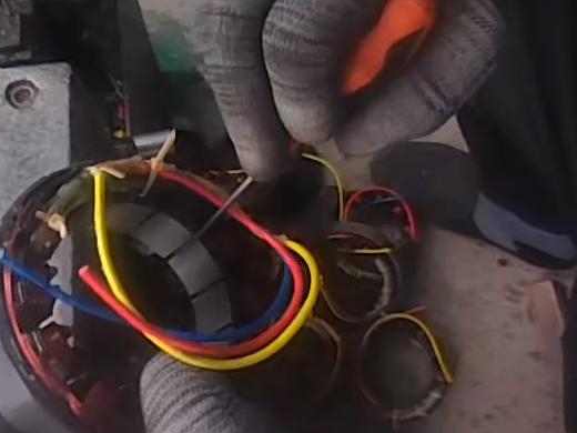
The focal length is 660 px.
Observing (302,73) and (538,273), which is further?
(538,273)

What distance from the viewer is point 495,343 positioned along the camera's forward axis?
2.615ft

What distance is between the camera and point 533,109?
1.969 feet

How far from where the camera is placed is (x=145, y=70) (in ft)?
2.741

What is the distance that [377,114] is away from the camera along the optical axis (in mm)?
226

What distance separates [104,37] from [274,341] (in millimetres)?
497

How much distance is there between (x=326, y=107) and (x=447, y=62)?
4.3cm

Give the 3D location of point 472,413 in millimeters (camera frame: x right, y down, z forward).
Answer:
(209, 225, 772)

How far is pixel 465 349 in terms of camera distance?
79.4 centimetres

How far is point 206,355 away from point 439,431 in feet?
2.032

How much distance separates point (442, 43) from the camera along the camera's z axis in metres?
0.217

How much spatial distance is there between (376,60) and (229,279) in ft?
0.393

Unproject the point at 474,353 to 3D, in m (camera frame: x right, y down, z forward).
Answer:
(0.218, 0.161, 0.794)

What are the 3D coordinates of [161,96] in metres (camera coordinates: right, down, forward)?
(-0.158, -0.150, 0.818)

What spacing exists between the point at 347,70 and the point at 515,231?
1.924 feet

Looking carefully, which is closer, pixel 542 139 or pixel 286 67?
pixel 286 67

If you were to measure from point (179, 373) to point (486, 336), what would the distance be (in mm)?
654

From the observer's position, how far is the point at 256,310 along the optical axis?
288 millimetres

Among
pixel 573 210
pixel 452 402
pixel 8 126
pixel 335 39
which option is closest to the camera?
pixel 335 39

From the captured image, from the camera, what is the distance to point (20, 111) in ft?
1.298

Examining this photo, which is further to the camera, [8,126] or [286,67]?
[8,126]

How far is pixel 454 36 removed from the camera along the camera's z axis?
21.8 centimetres

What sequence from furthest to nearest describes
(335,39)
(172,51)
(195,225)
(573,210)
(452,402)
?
(172,51) → (452,402) → (573,210) → (195,225) → (335,39)
